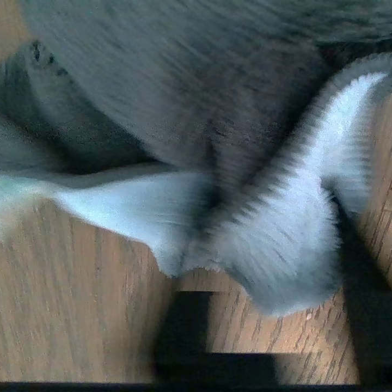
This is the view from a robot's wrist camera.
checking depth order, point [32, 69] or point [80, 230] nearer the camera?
That would be point [32, 69].
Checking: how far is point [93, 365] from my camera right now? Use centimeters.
About 18.6 cm from the camera.
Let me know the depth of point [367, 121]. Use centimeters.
That's 9.7 cm.
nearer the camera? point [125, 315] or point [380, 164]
Going with point [380, 164].
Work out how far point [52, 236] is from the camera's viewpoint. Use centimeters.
Point [52, 236] sits about 15.8 cm away.
